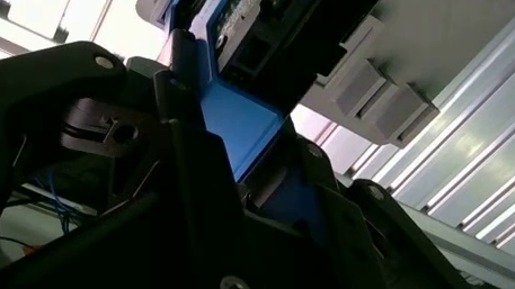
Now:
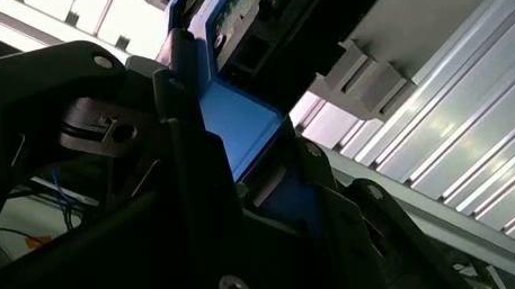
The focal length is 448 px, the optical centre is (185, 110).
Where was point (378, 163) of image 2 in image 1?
[393, 189]
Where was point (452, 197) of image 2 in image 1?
[472, 224]
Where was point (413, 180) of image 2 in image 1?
[430, 206]
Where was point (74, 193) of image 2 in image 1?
[72, 203]
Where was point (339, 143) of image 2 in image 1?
[352, 167]
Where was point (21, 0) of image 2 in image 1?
[5, 16]
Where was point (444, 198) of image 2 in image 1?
[463, 225]
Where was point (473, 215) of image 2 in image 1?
[494, 243]
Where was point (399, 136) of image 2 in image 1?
[416, 160]
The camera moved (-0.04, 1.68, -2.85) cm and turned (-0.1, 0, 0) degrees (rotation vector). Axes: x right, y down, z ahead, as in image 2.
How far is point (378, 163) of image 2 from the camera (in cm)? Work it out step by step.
Match in image 1: (393, 189)
Lens distortion: small
Without the rotation = (393, 189) rotated by (0.1, 0, 0) degrees = (393, 188)
Parallax in y = 188 − 163 = 25 px
Pixels from centre = 188 − 110 = 78 px
Depth = (focal length × move down − pixels from centre × move ahead) ÷ parallax = (448 × 1.68 − 78 × (-2.85)) ÷ 25 = (752.64 − (-222.3)) ÷ 25 = 974.94 ÷ 25 = 39.0 cm
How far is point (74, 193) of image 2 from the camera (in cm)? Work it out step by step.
Match in image 1: (72, 203)
Lens distortion: small
Without the rotation = (72, 203) rotated by (0.1, 0, 0) degrees = (72, 202)
Parallax in y = 202 − 193 = 9 px, too small to triangulate
Depth ≈ 117.9 cm
